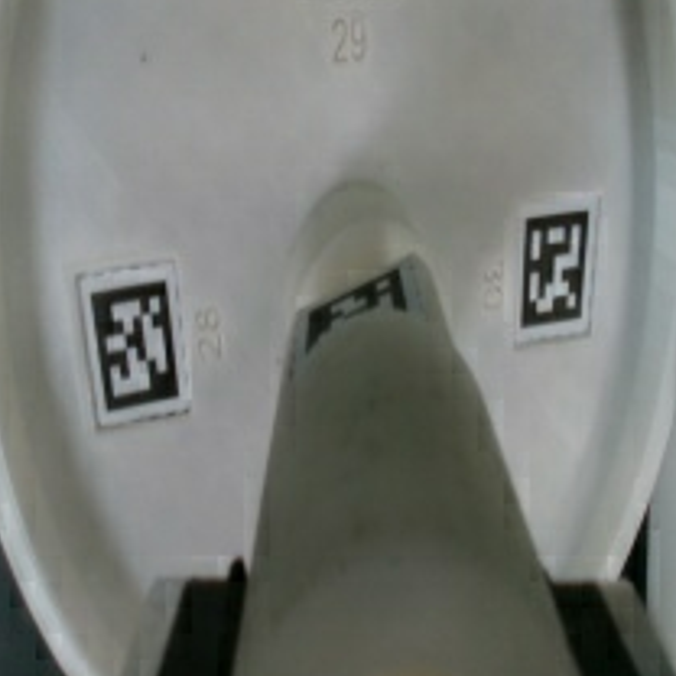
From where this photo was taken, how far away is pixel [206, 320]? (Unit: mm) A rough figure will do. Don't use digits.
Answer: One hundred forty-six millimetres
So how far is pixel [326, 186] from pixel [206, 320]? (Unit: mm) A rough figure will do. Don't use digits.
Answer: Forty millimetres
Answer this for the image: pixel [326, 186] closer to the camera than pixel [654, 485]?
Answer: Yes
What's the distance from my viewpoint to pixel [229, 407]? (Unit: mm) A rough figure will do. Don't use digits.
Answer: One hundred fifty-two millimetres
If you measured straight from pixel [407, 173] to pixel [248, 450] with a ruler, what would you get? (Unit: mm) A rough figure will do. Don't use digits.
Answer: Sixty-six millimetres
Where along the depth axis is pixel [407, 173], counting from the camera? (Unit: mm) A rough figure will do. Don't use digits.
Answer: One hundred forty-five millimetres
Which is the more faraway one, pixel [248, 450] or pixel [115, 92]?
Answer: Pixel [248, 450]
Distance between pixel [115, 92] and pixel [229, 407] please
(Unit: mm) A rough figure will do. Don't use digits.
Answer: Fifty-six millimetres
